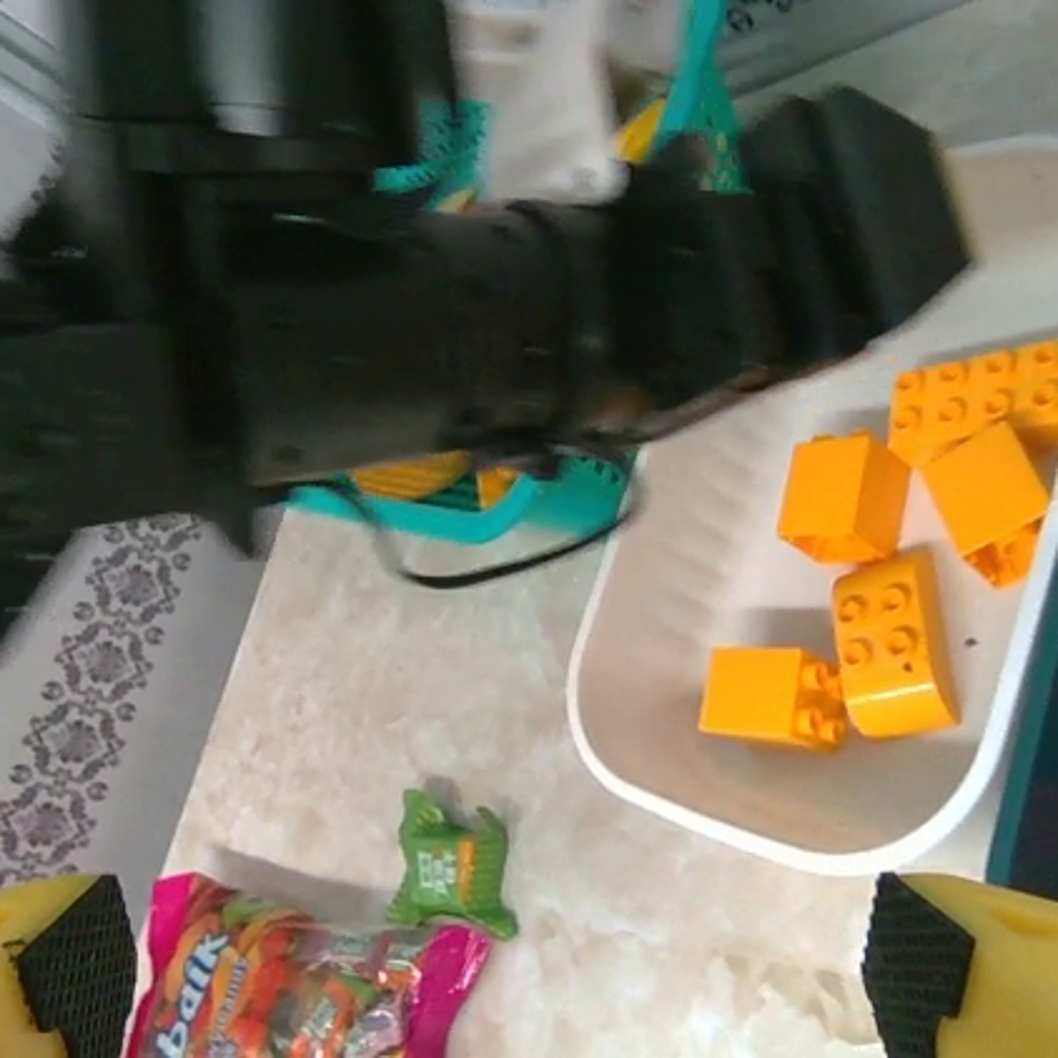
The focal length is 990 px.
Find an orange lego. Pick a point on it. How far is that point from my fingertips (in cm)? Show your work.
Where the fingertips would meet: pixel (503, 924), depth ≈ 9.3 cm
Orange lego: pixel (883, 605), depth ≈ 34.1 cm
Forward = object depth - fingertip depth = 34.1 - 9.3 = 24.8 cm
Right of the fingertips ≈ 13.3 cm
Down from the fingertips ≈ -1.7 cm
Distance = √(forward² + right² + down²) = √(24.8² + 13.3² + (-1.7)²) = 28.2 cm
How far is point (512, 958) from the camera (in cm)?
43.2
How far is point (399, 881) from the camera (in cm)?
50.3
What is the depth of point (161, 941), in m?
0.562
